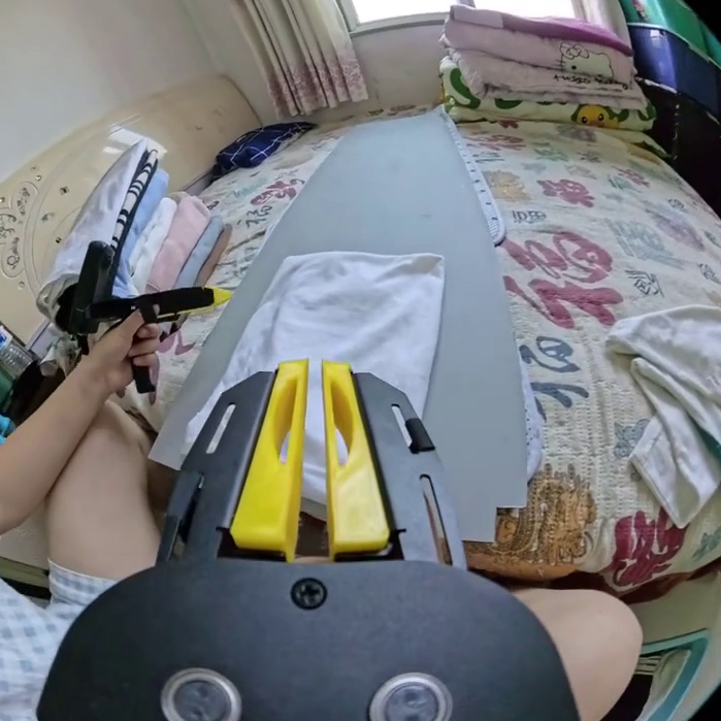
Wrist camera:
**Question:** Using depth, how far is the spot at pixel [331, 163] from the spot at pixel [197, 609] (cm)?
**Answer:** 127.9 cm.

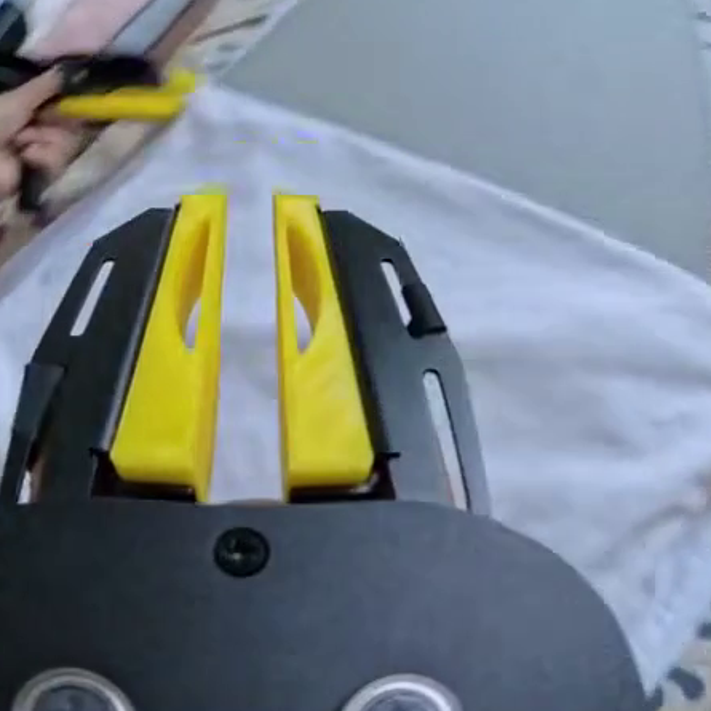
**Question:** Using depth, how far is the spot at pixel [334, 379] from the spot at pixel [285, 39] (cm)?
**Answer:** 54.6 cm.

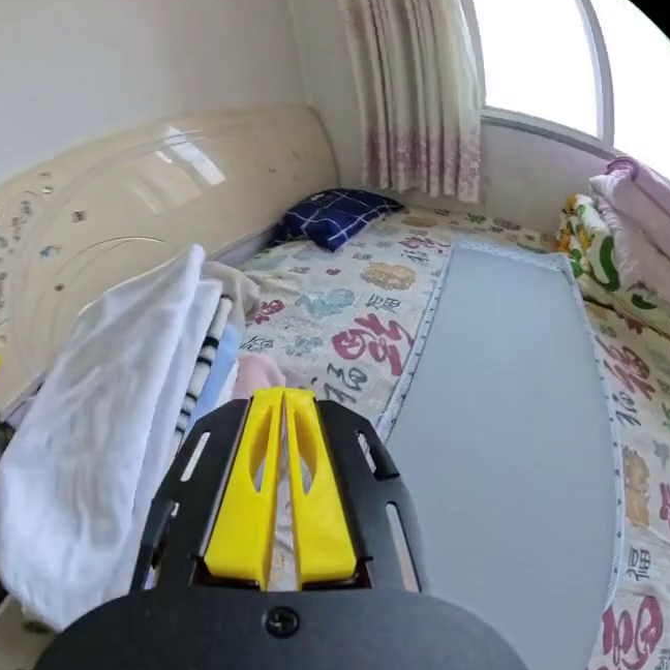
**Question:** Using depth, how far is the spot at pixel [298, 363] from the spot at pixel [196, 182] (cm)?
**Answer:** 97.9 cm.

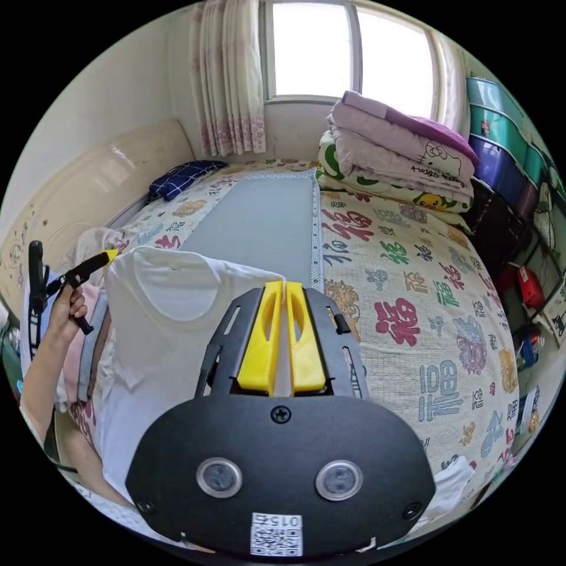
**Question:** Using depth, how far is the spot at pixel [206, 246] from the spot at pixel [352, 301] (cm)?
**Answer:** 56.3 cm.

